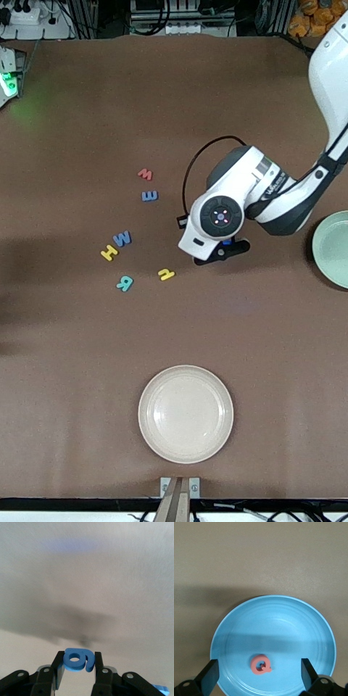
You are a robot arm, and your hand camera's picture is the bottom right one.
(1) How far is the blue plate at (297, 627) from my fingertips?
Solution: About 9.5 centimetres.
